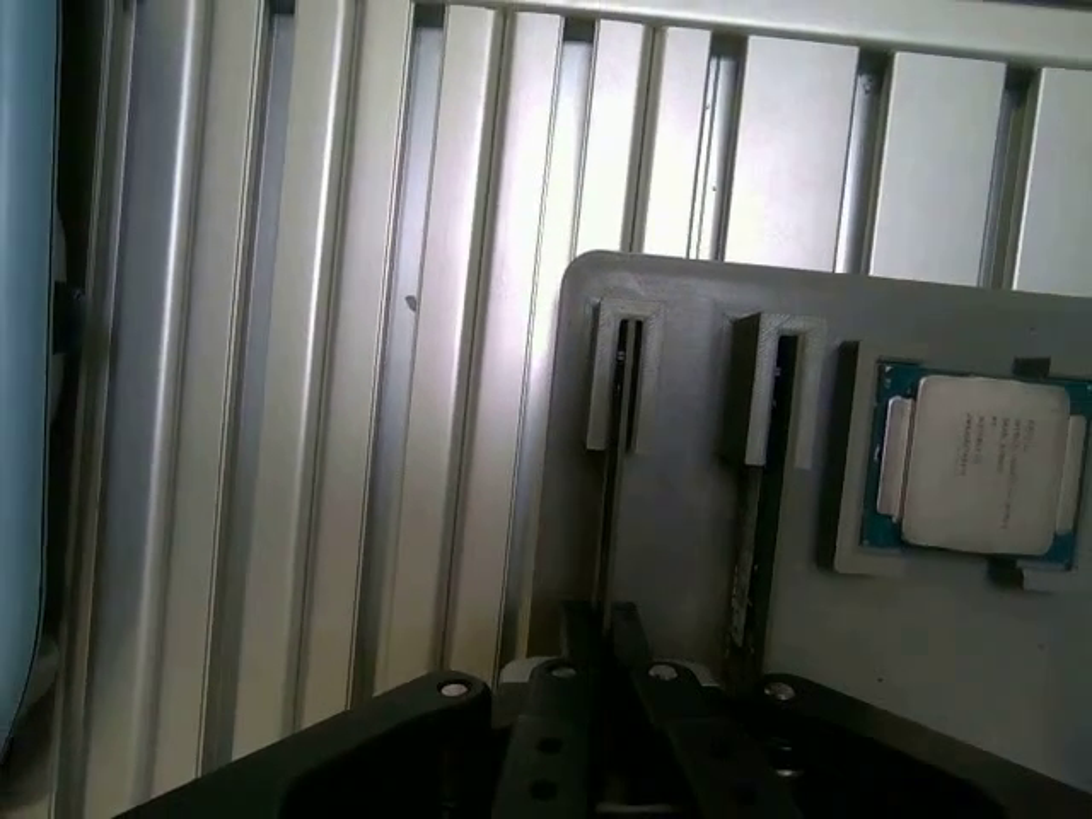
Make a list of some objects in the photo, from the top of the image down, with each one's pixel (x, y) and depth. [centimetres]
CPU processor chip: [987, 456]; 16.1 cm
gray plastic tray: [940, 644]; 17.5 cm

